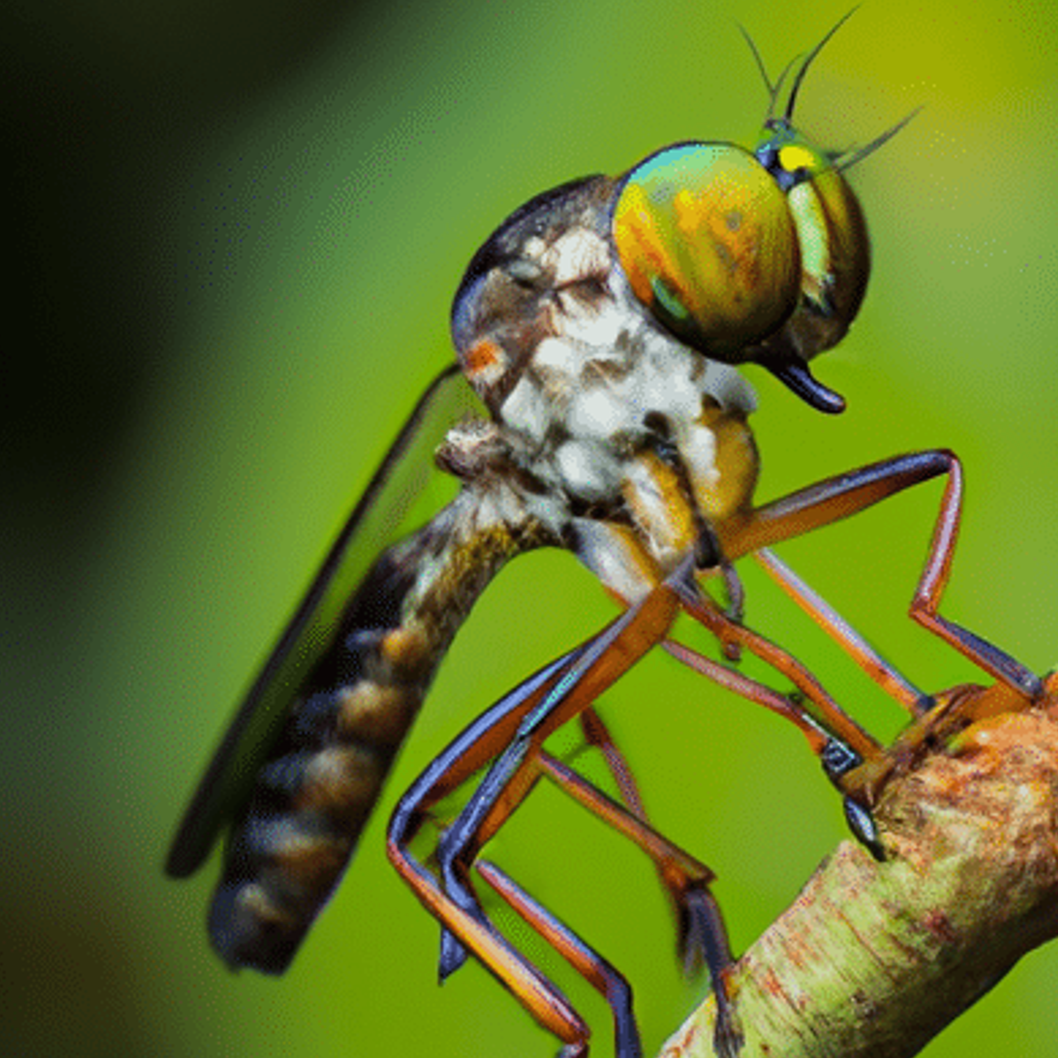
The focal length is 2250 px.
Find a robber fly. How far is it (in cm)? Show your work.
Location: (616, 493)
Edges: (289, 961), (811, 58)
Span in the image = sqrt((811 - 289)**2 + (961 - 58)**2) = 1043 px
Actual span ~ 1.2 cm
Distance from the camera = focal length * actual span / span in the image = 2250 * 1.2 / 1043 = 2.6 cm
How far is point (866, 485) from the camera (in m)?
0.02
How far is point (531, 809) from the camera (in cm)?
2.5
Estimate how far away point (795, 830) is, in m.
0.02
